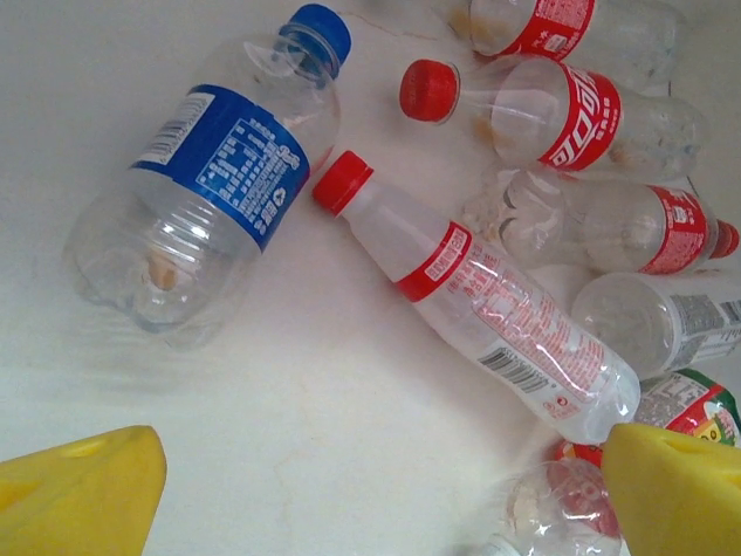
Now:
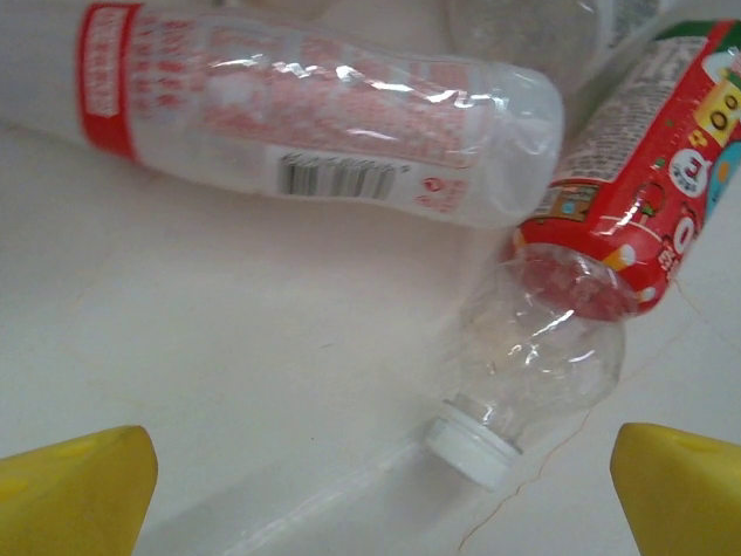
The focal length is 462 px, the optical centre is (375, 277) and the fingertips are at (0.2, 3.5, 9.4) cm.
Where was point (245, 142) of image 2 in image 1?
[491, 331]
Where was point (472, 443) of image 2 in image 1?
out of view
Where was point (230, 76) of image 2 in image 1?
[505, 298]
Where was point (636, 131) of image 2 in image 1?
[660, 423]
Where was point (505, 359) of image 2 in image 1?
[525, 525]
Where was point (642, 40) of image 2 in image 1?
[673, 369]
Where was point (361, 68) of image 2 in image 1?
[559, 325]
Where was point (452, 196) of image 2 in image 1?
[567, 412]
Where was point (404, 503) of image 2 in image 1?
out of view
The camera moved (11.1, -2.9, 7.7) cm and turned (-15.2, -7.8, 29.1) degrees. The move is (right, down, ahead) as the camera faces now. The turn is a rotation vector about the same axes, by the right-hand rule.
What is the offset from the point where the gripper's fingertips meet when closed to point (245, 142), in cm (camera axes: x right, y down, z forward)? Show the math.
Same point in image 1: (491, 331)
Lens distortion: small
Corrected for the turn = (491, 331) rotated by (15.2, 7.8, -29.1) degrees = (542, 128)
Disparity in x = 542 − 245 = 297 px
Pixels from centre = 542 − 375 = 167 px
Depth = (focal length × move right − pixels from centre × move ahead) ÷ disparity = (462 × 11.1 − 167 × 7.7) ÷ 297 = (5128.2 − 1285.9) ÷ 297 = 3842.3 ÷ 297 = 12.9 cm
Right of the camera = (x − centre x) × depth ÷ focal length = (245 − 375) × 12.9 ÷ 462 = -3.6 cm
Down from the camera = (y − centre y) × depth ÷ focal length = (142 − 277) × 12.9 ÷ 462 = -3.8 cm
From the fingertips = (right, down, depth) − fingertips = (-3.6, -3.8, 12.9) − (0.2, 3.5, 9.4) = (-3.8, -7.3, 3.5) cm
Would the fingertips close on that exact spot? no
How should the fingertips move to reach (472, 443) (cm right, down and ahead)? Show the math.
Same point in image 1: out of view, so can't triangulate
Estimated depth ≈ 15.0 cm
Right of the camera = (x − centre x) × depth ÷ focal length = (472 − 375) × 15.0 ÷ 462 = 3.1 cm
Down from the camera = (y − centre y) × depth ÷ focal length = (443 − 277) × 15.0 ÷ 462 = 5.4 cm
From the fingertips = (right, down, depth) − fingertips = (3.1, 5.4, 15.0) − (0.2, 3.5, 9.4) = (2.9, 1.9, 5.6) cm
Would the fingertips close on that exact spot? no
